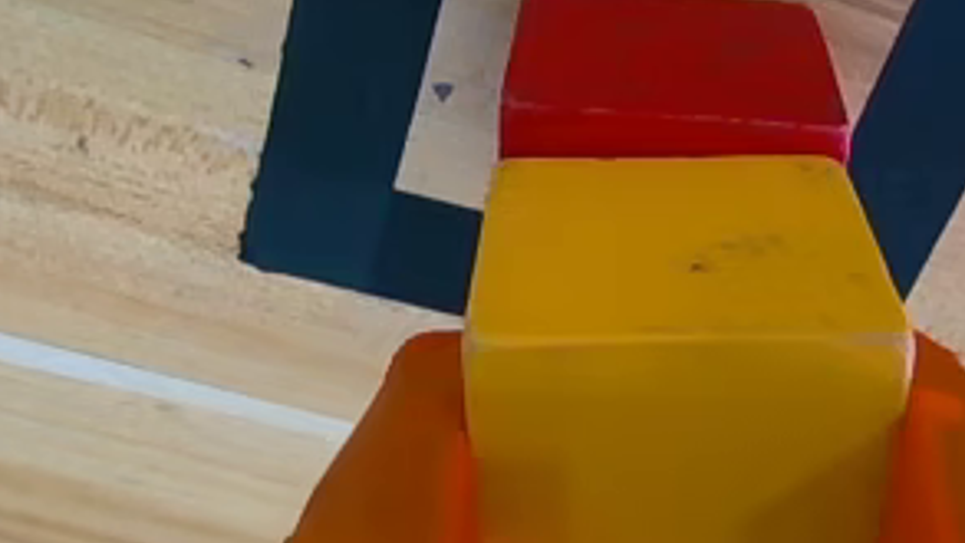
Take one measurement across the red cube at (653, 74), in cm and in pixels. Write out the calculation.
Real size ≈ 3.9 cm
Endpoints: (509, 71), (835, 78)
Size in the image = √((835 - 509)² + (78 - 71)²) = 326 px
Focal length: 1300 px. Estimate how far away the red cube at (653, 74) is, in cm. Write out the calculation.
Depth = focal length · real size / size in the image = 1300 · 3.9 / 326 = 15.6 cm
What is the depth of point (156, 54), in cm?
18.4
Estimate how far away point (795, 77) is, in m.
0.15
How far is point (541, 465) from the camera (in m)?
0.12
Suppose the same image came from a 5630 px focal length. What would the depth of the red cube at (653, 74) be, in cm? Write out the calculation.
Depth = focal length · real size / size in the image = 5630 · 3.9 / 326 = 67.4 cm
